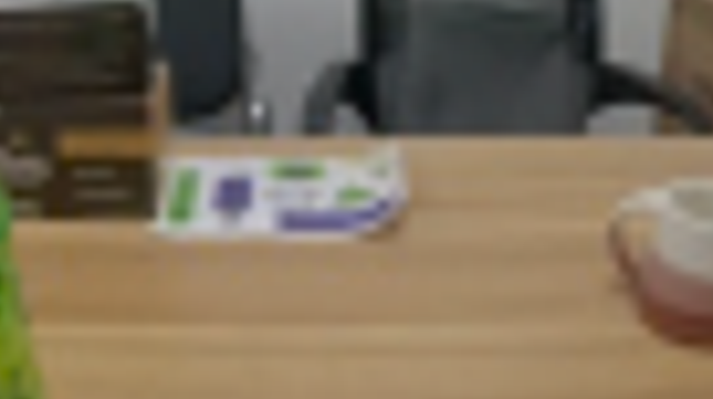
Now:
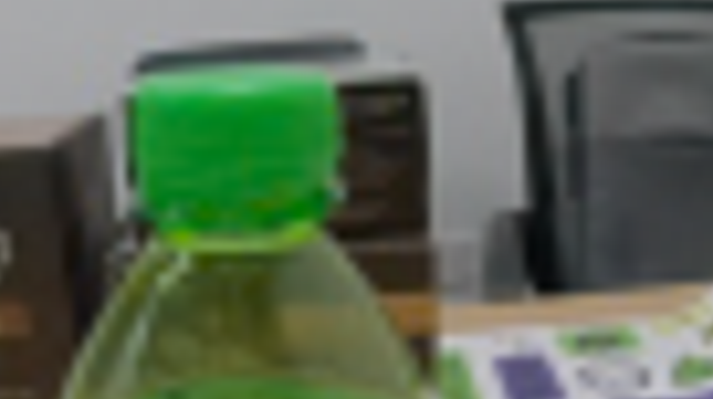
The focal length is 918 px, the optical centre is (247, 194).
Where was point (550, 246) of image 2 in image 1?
[371, 92]
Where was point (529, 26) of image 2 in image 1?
out of view
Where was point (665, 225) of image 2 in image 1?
[469, 84]
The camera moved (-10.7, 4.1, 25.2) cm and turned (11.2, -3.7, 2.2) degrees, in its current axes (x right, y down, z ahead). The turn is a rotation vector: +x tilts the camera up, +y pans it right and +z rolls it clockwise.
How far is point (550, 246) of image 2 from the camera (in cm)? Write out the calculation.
Same point in image 1: (371, 92)
Lens distortion: too large to triangulate
Estimated depth: about 115.8 cm
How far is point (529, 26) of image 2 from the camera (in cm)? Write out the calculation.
Same point in image 1: out of view, so can't triangulate
Estimated depth: about 123.1 cm
